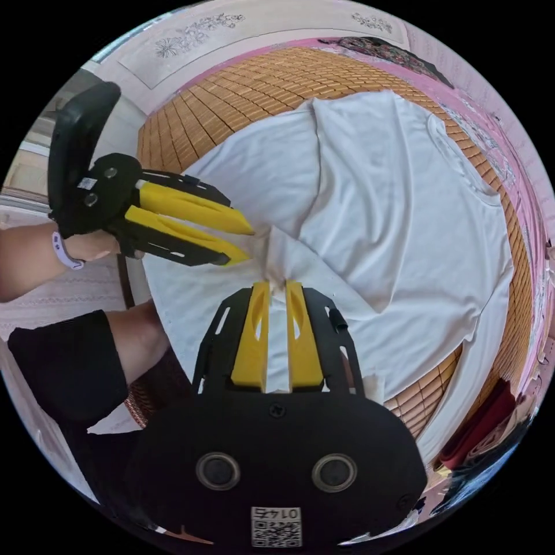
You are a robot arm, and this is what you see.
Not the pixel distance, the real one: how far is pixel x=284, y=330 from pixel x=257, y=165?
About 26.3 cm.
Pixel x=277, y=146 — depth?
About 21.9 cm.
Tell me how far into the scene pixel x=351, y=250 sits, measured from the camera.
About 19.8 cm.
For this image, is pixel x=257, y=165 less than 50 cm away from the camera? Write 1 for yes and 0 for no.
1
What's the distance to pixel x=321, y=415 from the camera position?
About 4.2 cm.
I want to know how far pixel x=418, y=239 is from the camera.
About 18.2 cm.
